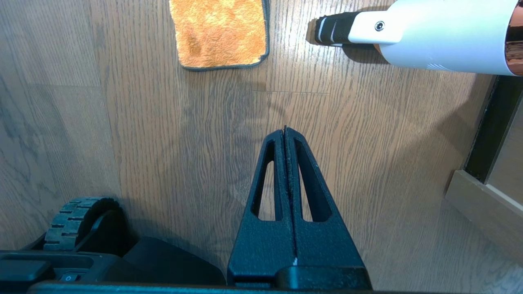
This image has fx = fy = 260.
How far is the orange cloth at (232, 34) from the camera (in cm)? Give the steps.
True size ≈ 13.8 cm
Opposite edges: (175, 34), (266, 34)
Apparent size = 266 - 175 = 91 px
Depth = focal length × true size / apparent size = 260 × 13.8 / 91 = 39.4 cm
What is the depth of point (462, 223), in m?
0.526
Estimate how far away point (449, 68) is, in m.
0.246
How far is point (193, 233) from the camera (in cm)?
53.5
